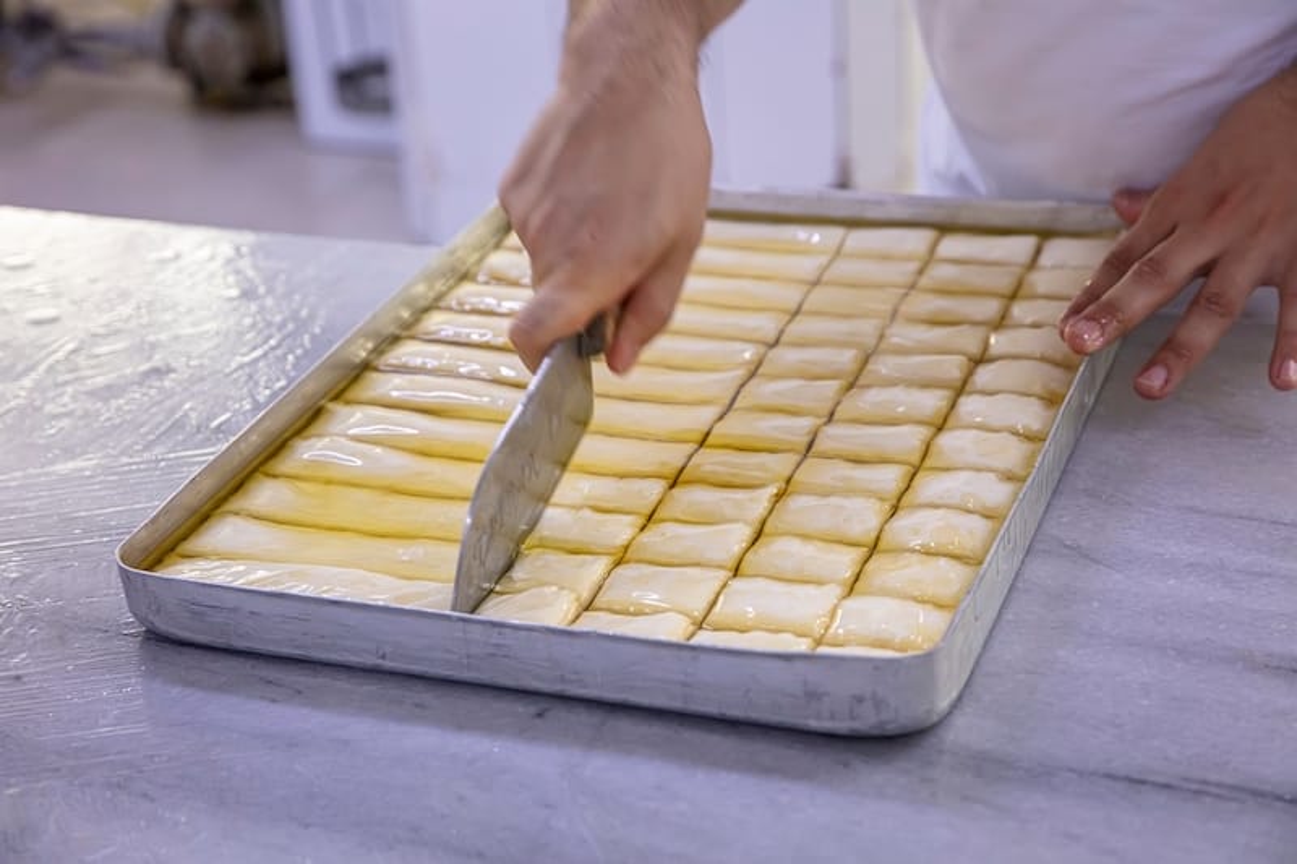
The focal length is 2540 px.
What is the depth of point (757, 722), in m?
1.10
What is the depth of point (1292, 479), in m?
1.25
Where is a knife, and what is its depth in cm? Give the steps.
Pixel: (526, 464)
Edge pixels: (458, 610), (600, 315)
Size in the image = √((600 - 458)² + (610 - 315)²) = 327 px
True size ≈ 15.5 cm
Depth = focal length × true size / size in the image = 2540 × 15.5 / 327 = 120.4 cm
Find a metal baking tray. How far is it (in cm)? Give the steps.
Pixel: (603, 654)
Edge pixels: (125, 589), (1049, 491)
Size in the image = √((1049 - 125)² + (589 - 491)²) = 929 px
True size ≈ 41.5 cm
Depth = focal length × true size / size in the image = 2540 × 41.5 / 929 = 113.5 cm
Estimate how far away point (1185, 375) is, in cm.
133.2
